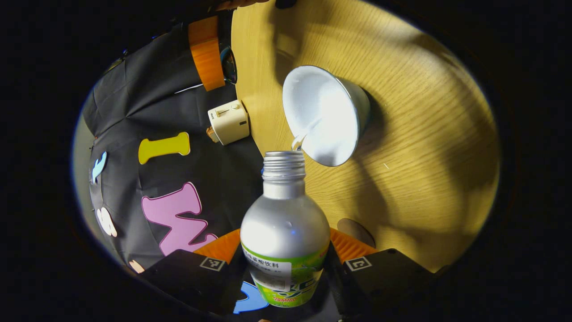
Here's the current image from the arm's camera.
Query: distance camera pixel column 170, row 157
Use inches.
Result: 17.9 inches.
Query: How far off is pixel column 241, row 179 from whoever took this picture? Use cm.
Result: 54.7 centimeters.
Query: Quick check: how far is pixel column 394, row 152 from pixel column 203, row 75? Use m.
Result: 0.193 meters.
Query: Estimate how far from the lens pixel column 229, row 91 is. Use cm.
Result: 56.2 centimeters.
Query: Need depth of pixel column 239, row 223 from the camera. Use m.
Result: 0.468 meters.
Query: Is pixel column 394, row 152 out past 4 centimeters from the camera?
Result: Yes.
